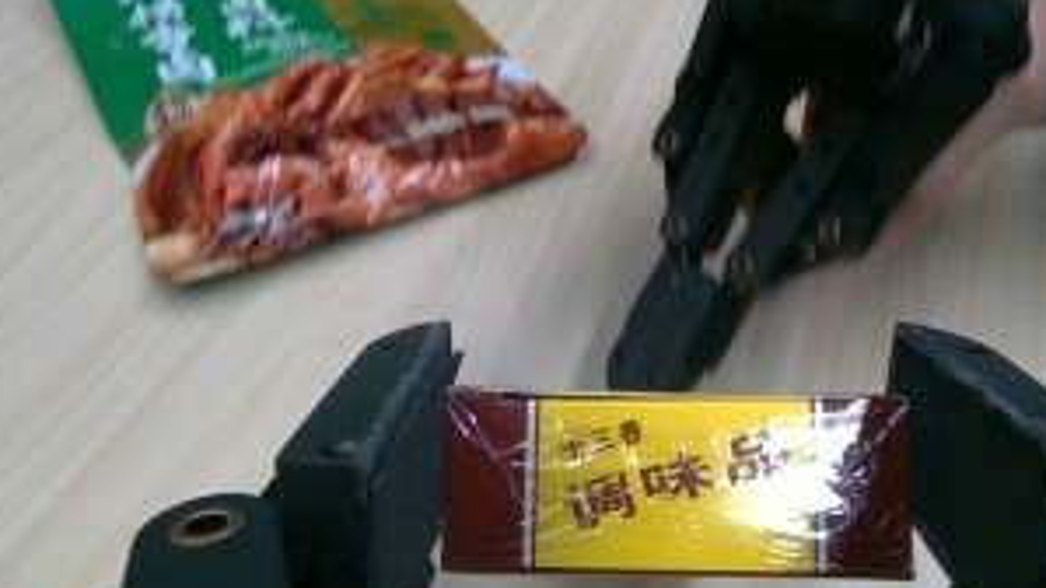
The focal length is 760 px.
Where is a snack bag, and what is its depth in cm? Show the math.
Position in the image: (320, 106)
Edges: (105, 122), (460, 3)
Size in pixels = sqrt((460 - 105)^2 + (122 - 3)^2) = 374 px
Physical size ≈ 15.8 cm
Depth = focal length * physical size / size in pixels = 760 * 15.8 / 374 = 32.1 cm
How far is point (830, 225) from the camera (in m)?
0.173
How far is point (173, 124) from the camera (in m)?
0.286
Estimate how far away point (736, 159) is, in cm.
18.7
